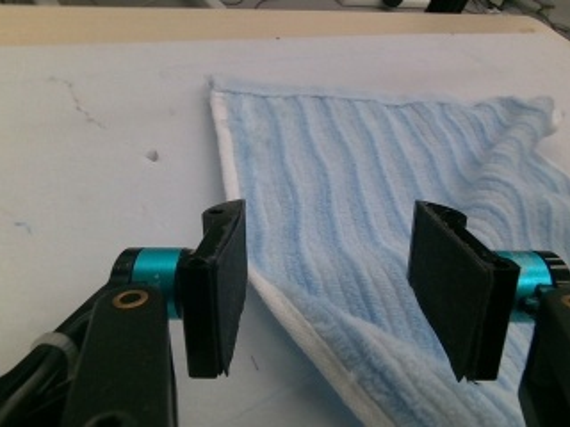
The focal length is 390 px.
The spot at 358,93 is how far from the camera?
(A) 13 centimeters
(B) 18 centimeters
(C) 26 centimeters
(D) 9 centimeters
=> (C) 26 centimeters
Find which of the spot at 504,112 and the spot at 535,399 lies farther from the camera.
(A) the spot at 504,112
(B) the spot at 535,399
=> (A) the spot at 504,112
For my depth test, please say which of the spot at 357,128 and the spot at 34,157 is the farther object.
(A) the spot at 34,157
(B) the spot at 357,128
=> (B) the spot at 357,128
Camera-to-spot at 537,200 range?
(A) 37 centimeters
(B) 64 centimeters
(C) 21 centimeters
=> (C) 21 centimeters
